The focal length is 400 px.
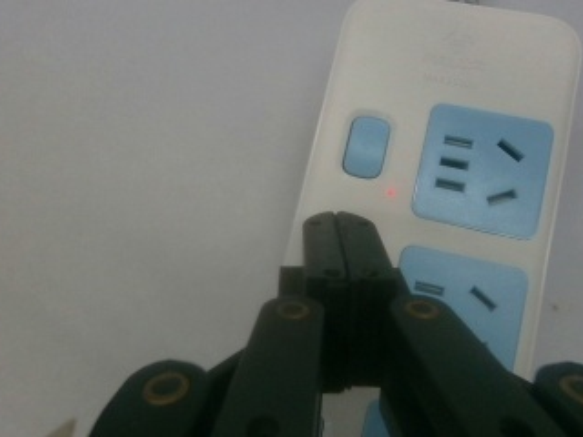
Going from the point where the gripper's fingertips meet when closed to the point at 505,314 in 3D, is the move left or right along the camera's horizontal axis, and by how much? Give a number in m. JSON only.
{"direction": "right", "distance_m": 0.046}

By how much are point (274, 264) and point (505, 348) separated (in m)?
0.077

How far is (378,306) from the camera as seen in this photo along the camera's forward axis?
7.5 centimetres

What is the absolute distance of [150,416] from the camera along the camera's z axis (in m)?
0.052

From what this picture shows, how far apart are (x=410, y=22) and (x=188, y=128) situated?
3.45 inches

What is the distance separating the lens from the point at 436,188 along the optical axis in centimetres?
11.1

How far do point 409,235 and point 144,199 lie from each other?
0.325ft

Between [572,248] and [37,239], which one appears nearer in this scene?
[572,248]

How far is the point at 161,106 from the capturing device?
0.157m

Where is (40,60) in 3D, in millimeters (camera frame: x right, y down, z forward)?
(-104, -65, 165)

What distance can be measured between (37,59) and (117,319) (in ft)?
0.371

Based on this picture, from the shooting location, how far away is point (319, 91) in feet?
0.495

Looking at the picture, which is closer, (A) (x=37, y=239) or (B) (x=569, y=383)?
(B) (x=569, y=383)

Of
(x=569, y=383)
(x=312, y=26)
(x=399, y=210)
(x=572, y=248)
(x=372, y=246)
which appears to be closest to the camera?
(x=569, y=383)

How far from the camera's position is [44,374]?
14.7cm

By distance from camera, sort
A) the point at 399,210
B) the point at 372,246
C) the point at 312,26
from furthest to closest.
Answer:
the point at 312,26, the point at 399,210, the point at 372,246

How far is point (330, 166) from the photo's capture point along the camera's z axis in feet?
0.384

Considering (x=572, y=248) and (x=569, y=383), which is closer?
(x=569, y=383)

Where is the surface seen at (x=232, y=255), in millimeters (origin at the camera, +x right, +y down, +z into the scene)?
(-22, 14, 146)

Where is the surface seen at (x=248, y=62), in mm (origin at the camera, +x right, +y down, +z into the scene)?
(-17, -61, 156)

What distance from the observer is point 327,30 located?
0.154 m

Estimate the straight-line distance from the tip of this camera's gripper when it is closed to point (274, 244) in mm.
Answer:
37

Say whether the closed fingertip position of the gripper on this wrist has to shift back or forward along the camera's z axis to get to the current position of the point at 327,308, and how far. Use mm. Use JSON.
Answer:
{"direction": "back", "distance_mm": 36}

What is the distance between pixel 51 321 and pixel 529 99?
17.9 cm

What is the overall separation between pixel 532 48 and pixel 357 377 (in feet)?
0.350

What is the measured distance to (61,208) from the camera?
0.156 metres

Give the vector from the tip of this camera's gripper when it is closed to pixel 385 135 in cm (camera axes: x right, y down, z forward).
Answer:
(1.6, -3.1, 0.4)
